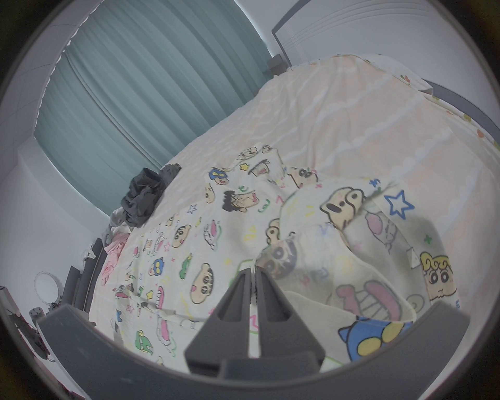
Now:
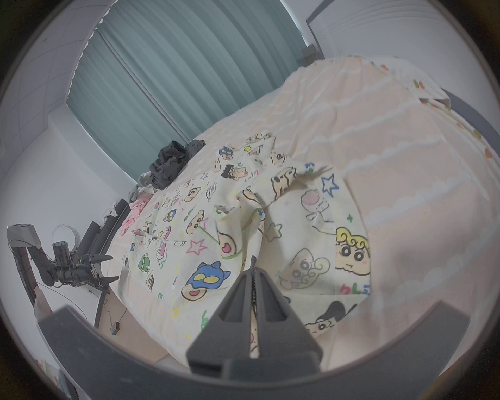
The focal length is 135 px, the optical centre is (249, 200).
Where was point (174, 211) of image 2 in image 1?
[161, 260]
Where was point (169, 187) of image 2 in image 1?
[147, 224]
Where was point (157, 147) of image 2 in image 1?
[127, 177]
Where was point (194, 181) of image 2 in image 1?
[180, 217]
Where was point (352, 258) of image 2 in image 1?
[440, 282]
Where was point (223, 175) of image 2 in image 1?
[224, 207]
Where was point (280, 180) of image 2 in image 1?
[340, 209]
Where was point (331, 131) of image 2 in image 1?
[352, 135]
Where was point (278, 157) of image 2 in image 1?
[303, 174]
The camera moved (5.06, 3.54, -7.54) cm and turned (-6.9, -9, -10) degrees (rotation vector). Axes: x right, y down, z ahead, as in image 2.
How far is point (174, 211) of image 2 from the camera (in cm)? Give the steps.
In image 1: (161, 260)
Lens distortion: too large to triangulate
Depth: about 35.9 cm
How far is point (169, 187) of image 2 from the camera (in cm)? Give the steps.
In image 1: (147, 224)
Lens distortion: too large to triangulate
Depth: about 57.5 cm
